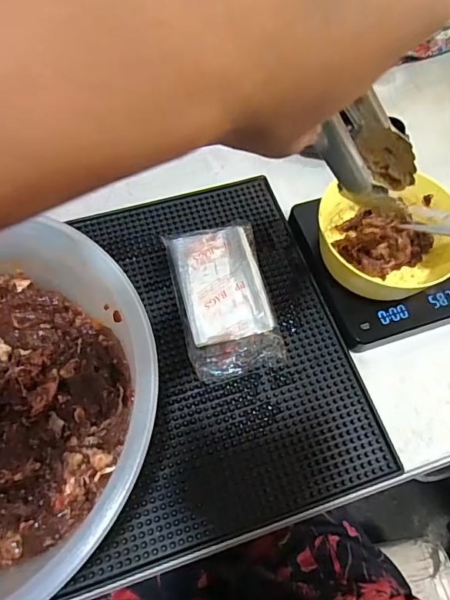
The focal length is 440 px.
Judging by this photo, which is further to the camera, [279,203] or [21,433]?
[279,203]

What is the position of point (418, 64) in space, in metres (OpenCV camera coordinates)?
(0.232, -0.282, 0.528)

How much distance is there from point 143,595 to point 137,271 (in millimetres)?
351

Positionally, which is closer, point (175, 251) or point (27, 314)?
point (27, 314)

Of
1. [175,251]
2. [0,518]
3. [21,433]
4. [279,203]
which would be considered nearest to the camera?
[0,518]

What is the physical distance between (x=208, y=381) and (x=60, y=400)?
113 mm

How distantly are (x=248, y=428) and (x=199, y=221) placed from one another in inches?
7.93

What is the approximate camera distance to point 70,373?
11.85 inches

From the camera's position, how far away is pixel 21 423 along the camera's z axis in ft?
0.992

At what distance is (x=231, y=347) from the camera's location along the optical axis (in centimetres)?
35.8

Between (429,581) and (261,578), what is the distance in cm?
26.1

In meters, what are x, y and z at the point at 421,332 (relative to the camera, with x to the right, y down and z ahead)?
(0.167, 0.028, 0.372)

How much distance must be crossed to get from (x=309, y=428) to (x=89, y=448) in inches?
6.45

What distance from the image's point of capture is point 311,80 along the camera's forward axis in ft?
0.360

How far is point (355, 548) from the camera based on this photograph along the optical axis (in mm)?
466

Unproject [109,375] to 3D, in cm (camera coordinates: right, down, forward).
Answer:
(-7.7, 5.0, 29.0)

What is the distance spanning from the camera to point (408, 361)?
36.6 cm

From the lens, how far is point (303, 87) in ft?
0.361

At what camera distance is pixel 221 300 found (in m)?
0.359

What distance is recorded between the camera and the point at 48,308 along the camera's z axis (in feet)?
1.034

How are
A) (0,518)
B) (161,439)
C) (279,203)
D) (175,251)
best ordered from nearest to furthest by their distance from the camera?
(0,518)
(161,439)
(175,251)
(279,203)

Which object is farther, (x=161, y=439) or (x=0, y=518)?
(x=161, y=439)

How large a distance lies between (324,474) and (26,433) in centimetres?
21.3
